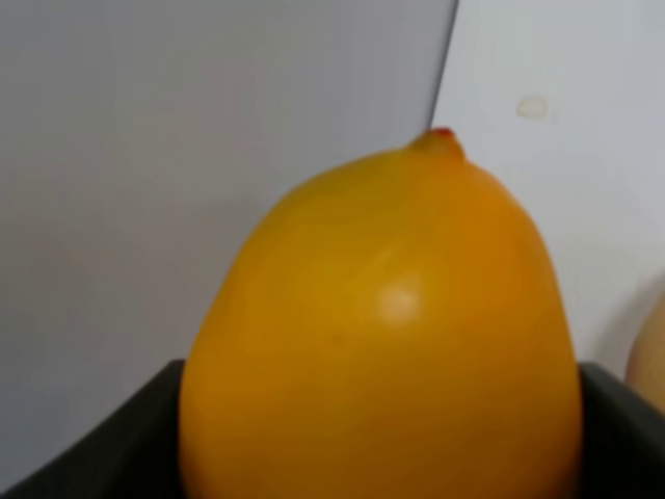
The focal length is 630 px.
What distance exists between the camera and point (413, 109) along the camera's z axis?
240 millimetres

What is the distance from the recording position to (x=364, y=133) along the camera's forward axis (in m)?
0.25

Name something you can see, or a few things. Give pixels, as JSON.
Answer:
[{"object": "smooth yellow-orange mango", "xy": [379, 343]}]

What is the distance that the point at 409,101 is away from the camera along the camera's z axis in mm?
241

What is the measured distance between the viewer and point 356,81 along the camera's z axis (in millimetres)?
251

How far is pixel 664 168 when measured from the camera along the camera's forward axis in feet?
0.65

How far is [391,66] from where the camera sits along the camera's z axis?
244 mm

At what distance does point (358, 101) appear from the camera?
0.25 meters

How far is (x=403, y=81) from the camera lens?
0.793ft
